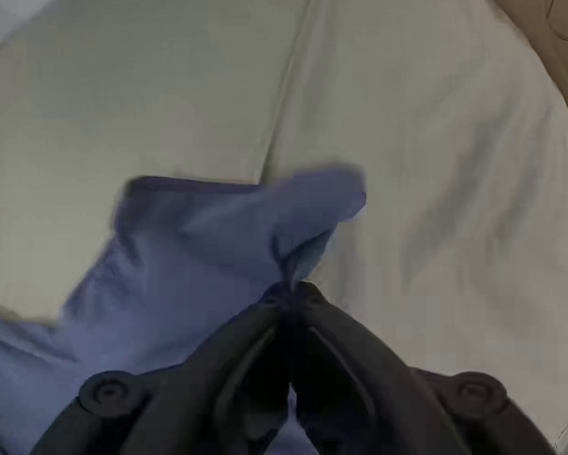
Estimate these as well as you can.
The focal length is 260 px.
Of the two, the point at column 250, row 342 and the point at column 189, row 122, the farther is the point at column 189, row 122.
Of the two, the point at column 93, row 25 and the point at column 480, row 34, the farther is the point at column 93, row 25.
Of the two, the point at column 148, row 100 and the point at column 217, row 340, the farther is the point at column 148, row 100.
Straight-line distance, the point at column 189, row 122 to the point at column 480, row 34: 13.5in.
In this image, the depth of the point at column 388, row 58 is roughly 7.2in.
